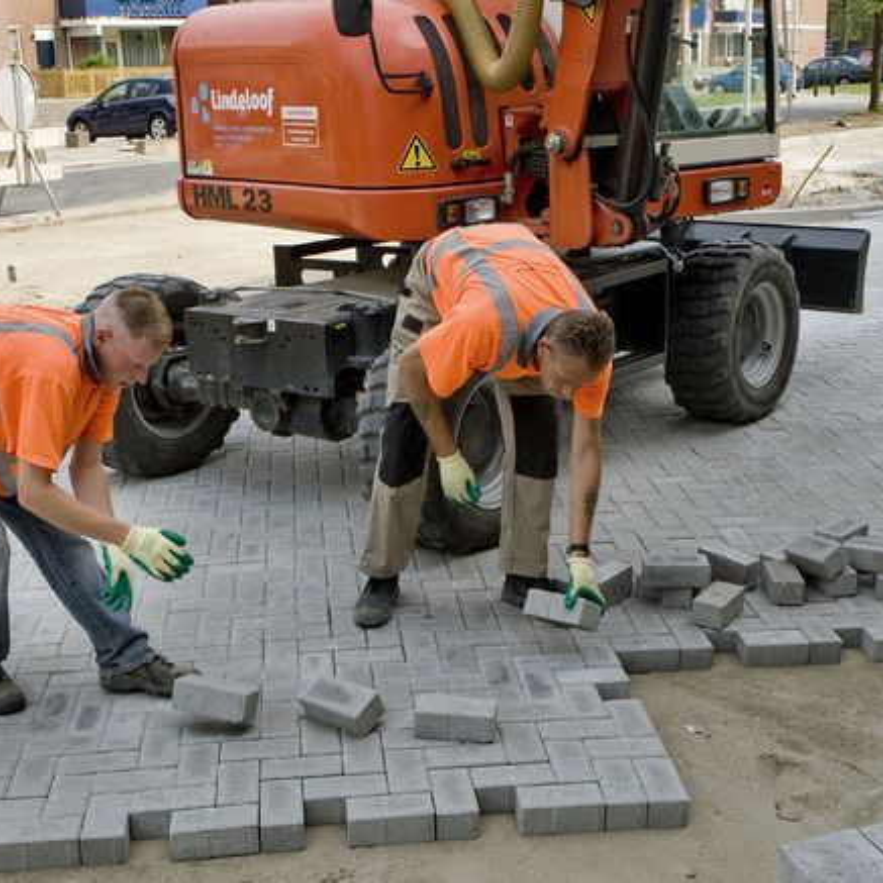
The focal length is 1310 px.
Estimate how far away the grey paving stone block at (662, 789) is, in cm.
397.1
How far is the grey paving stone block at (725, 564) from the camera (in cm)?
543.0
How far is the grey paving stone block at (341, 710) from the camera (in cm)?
431.6
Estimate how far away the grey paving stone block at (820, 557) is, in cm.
538.7
